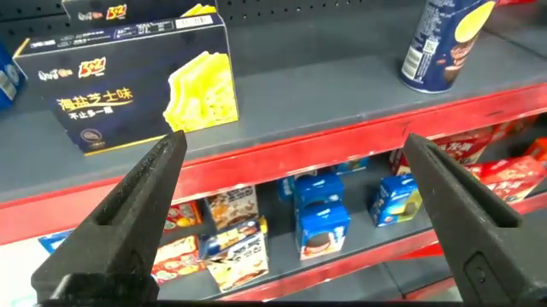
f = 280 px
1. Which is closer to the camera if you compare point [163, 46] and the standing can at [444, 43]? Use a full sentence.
In the depth comparison of point [163, 46] and the standing can at [444, 43], the closer one is point [163, 46].
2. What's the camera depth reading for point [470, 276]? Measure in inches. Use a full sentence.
Seen from the camera, point [470, 276] lies at a depth of 3.2 inches.
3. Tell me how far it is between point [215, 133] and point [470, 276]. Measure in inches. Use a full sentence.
Point [215, 133] and point [470, 276] are 9.7 inches apart.
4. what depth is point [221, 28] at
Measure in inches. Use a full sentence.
From the look of it, point [221, 28] is 9.3 inches from the camera.
